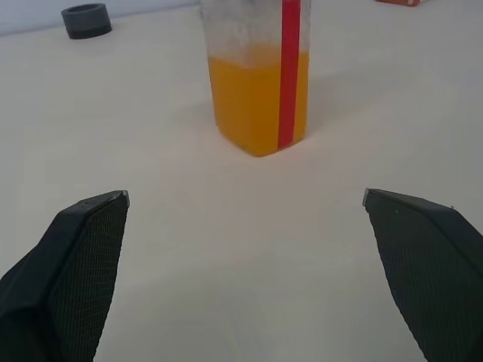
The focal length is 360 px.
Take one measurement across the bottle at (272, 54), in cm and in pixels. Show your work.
Actual size ≈ 5.5 cm
Edges: (208, 54), (308, 54)
Size in the image = 308 − 208 = 100 px
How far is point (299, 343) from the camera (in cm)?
11.8
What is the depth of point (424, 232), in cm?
7.5
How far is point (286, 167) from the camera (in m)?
0.206
